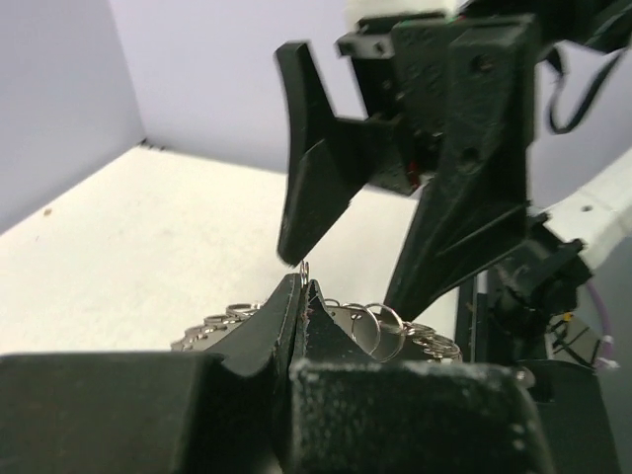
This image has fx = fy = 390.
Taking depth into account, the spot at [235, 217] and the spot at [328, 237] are 6 in apart.
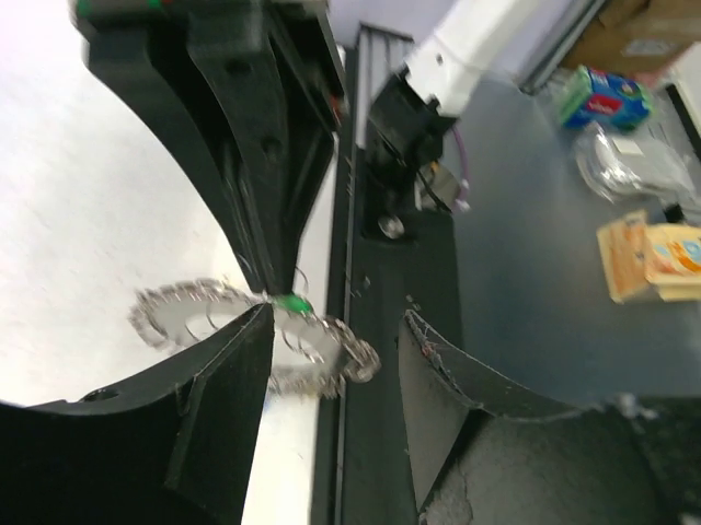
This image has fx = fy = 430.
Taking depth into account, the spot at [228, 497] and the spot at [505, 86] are 31 in apart.
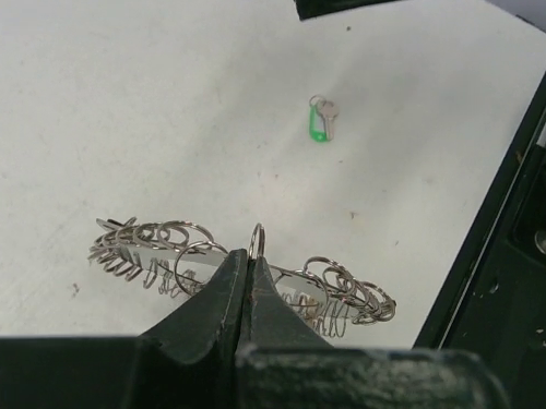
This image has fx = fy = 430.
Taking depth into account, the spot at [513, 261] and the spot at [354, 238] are 7 in apart.
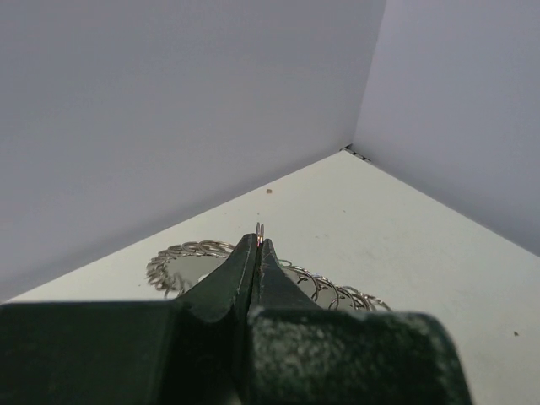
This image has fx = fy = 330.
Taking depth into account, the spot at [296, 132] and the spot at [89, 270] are 17 in apart.
